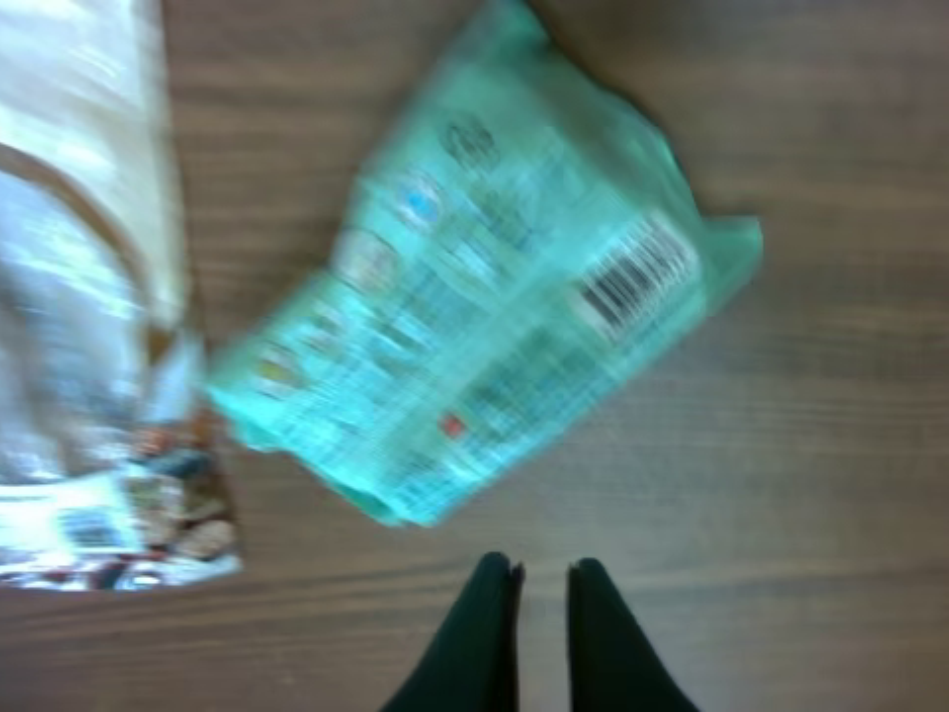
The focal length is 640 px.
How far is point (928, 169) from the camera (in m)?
0.146
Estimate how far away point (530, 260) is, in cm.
13.6
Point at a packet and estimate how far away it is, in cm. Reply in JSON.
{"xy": [530, 264], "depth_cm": 13.7}
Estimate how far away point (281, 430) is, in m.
0.160
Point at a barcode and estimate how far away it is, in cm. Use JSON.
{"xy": [645, 267], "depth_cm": 13.4}
